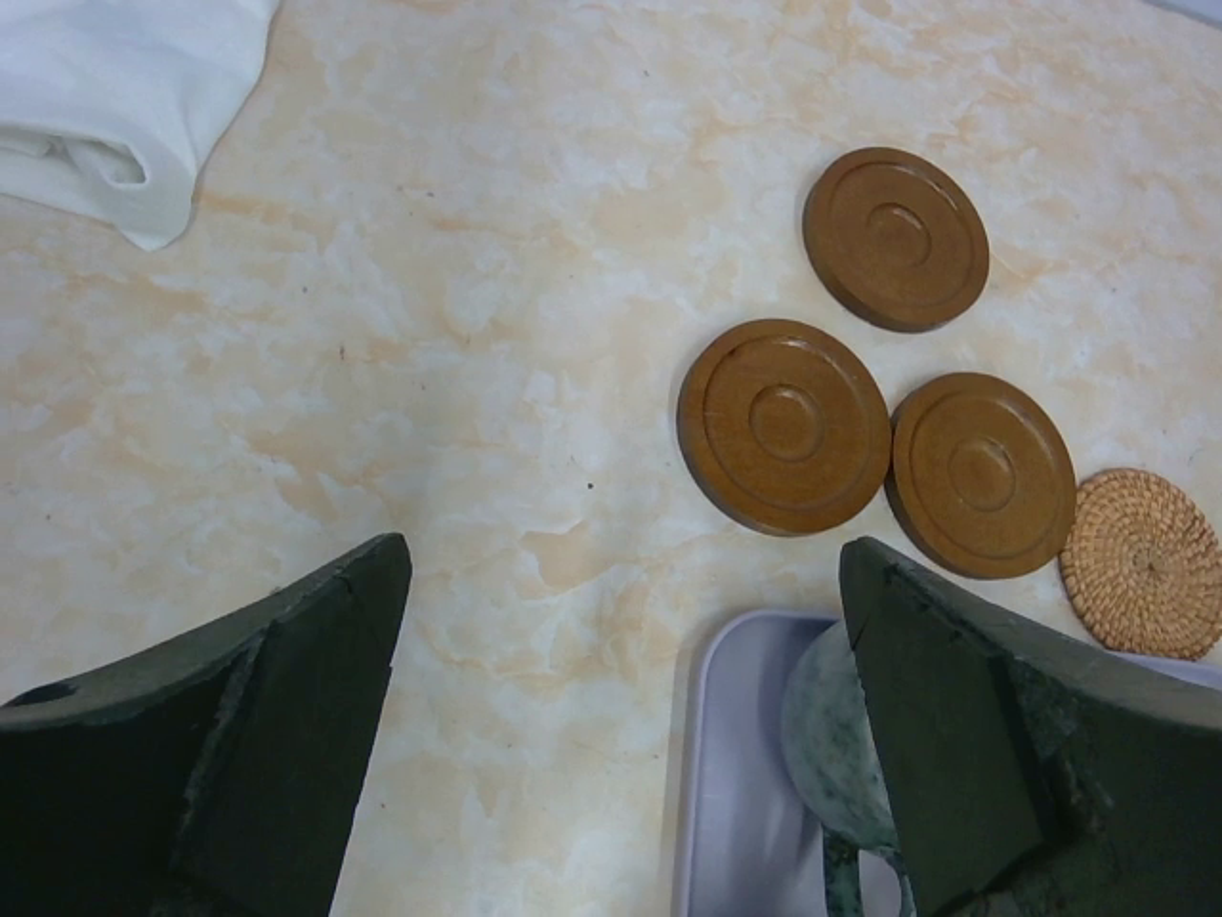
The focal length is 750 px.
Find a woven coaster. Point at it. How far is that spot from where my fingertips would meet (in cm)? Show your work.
Where the fingertips would meet: pixel (625, 556), depth ≈ 14.9 cm
Woven coaster: pixel (1138, 558), depth ≈ 39.9 cm
Ahead = object depth - fingertip depth = 39.9 - 14.9 = 25.0 cm
Right of the fingertips ≈ 27.9 cm
Down from the fingertips ≈ 3.4 cm
Distance = √(ahead² + right² + down²) = √(25.0² + 27.9² + 3.4²) = 37.6 cm
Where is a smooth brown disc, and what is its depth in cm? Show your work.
Pixel: (982, 469)
Edge pixels: (981, 375), (981, 577)
Apparent span = 577 - 375 = 202 px
True span ≈ 10.8 cm
Depth = focal length · true span / apparent span = 750 · 10.8 / 202 = 40.1 cm
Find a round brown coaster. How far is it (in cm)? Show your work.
Pixel: (783, 411)
Edge pixels: (783, 321), (783, 533)
Apparent span = 533 - 321 = 212 px
True span ≈ 10.7 cm
Depth = focal length · true span / apparent span = 750 · 10.7 / 212 = 37.9 cm
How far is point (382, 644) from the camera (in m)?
0.136
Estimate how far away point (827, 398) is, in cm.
37.4
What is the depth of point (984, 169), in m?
0.449
